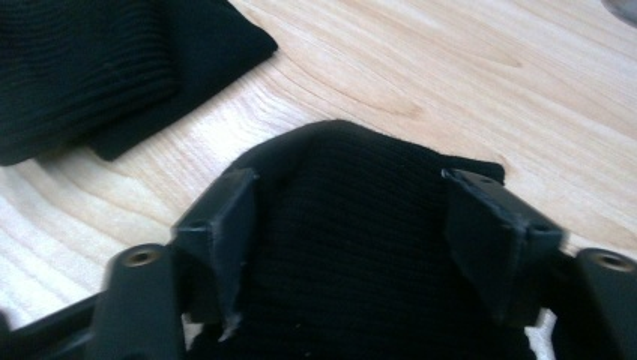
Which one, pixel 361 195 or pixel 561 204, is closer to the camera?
pixel 361 195

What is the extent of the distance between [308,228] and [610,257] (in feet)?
0.203

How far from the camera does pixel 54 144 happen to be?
10.3cm

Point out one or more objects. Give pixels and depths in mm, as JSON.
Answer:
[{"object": "bunched black sock", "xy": [346, 270], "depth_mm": 83}]

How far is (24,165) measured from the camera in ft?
0.372

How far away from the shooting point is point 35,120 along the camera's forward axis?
0.322 ft

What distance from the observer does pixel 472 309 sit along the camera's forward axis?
0.266ft

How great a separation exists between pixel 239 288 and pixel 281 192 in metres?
0.029

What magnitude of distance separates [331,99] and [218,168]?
0.055 m

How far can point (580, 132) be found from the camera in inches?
5.55

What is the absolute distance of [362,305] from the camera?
8.0cm

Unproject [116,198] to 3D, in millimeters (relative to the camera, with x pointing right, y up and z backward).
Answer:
(-68, -7, -110)

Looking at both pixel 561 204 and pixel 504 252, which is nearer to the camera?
pixel 504 252

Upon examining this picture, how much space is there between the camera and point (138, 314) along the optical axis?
0.049 metres

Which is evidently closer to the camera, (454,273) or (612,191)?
(454,273)

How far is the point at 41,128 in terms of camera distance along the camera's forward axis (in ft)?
0.325

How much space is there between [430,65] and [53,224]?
16.3 centimetres

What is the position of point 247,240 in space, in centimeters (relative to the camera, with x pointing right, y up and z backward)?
(-1.8, -1.5, -8.1)
